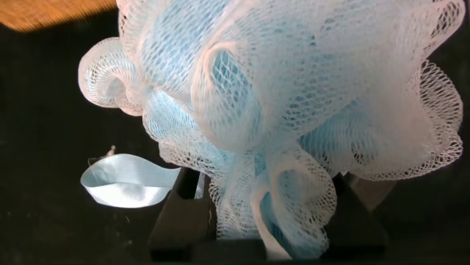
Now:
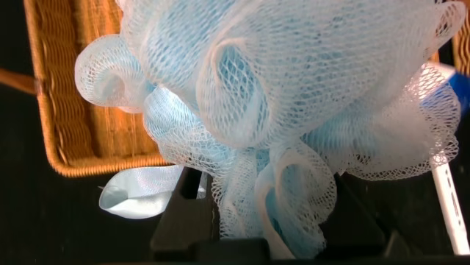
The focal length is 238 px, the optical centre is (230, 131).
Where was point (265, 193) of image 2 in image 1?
moved
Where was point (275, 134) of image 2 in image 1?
moved
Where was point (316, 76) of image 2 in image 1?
moved
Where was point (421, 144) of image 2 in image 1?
moved
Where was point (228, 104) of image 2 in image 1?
moved
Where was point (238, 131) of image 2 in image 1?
moved
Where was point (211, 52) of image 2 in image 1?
moved
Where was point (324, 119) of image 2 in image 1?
moved
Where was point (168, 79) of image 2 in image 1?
moved
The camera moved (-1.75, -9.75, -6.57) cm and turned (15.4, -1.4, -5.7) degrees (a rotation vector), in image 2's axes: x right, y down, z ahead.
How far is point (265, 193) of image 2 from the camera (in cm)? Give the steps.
In image 1: it moved, so can't triangulate
Estimated depth: about 7.3 cm
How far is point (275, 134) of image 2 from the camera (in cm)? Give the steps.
In image 1: it moved, so can't triangulate
Estimated depth: about 6.9 cm
